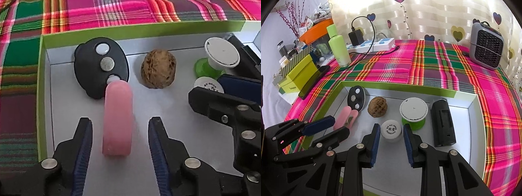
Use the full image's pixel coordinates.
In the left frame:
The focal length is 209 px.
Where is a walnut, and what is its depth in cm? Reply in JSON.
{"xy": [158, 68], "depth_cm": 15.1}
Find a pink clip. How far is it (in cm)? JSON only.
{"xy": [117, 118], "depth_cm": 12.4}
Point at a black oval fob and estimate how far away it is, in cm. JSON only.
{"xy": [100, 67], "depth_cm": 15.0}
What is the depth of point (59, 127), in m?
0.141
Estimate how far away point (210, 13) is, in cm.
25.0
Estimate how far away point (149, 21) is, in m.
0.230
